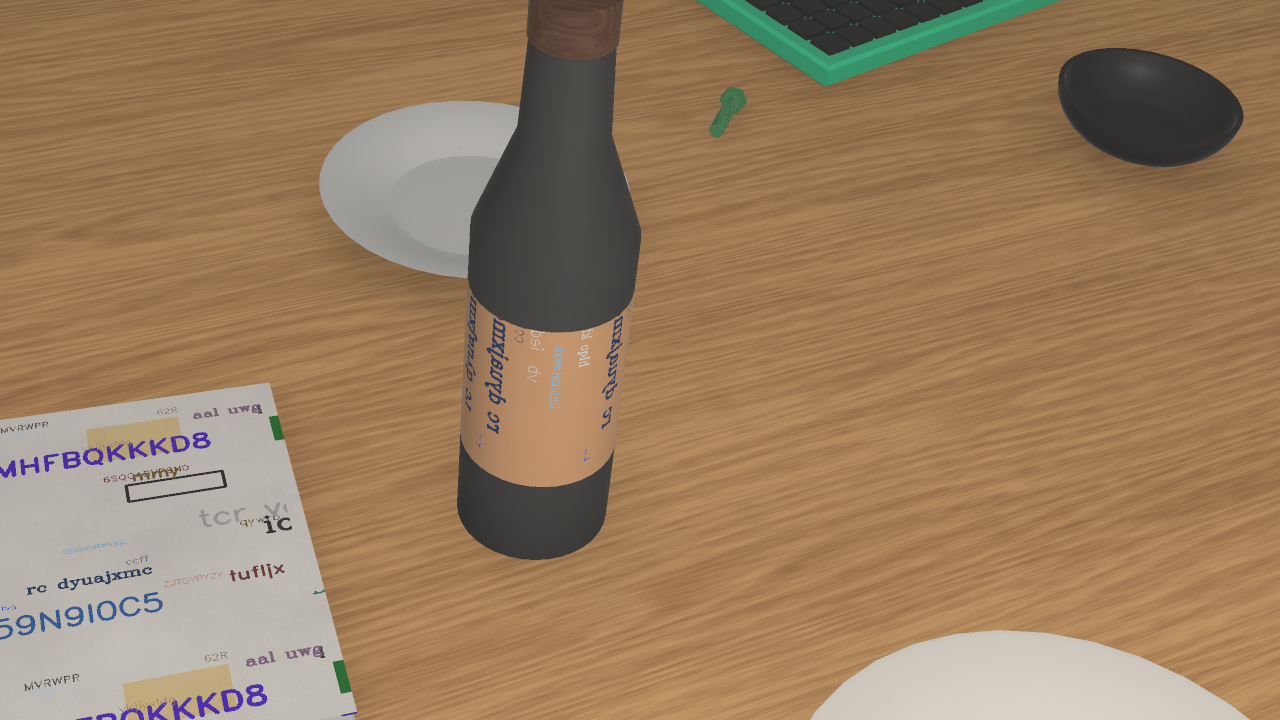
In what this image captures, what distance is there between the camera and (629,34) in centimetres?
98.0

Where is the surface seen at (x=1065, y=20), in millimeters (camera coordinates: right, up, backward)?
(262, 209, -1048)

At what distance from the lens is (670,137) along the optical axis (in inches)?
35.47

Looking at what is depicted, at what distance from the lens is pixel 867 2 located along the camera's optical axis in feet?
3.29

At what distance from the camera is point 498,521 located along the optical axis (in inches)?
25.62

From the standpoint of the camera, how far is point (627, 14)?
997 mm

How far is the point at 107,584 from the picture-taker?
2.025ft

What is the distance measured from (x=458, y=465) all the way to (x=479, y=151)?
224mm

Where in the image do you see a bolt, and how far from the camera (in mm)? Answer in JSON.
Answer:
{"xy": [727, 110], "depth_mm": 909}

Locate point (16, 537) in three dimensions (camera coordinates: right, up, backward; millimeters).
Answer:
(-231, -66, -630)

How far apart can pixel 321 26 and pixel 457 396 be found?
0.32 m

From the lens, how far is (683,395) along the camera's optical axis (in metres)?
0.74

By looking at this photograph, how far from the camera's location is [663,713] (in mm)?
611

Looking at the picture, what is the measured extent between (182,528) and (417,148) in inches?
10.97

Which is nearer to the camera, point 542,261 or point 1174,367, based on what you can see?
point 542,261

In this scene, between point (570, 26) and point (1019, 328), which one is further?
point (1019, 328)

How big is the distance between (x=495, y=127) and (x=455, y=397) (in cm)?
19.6
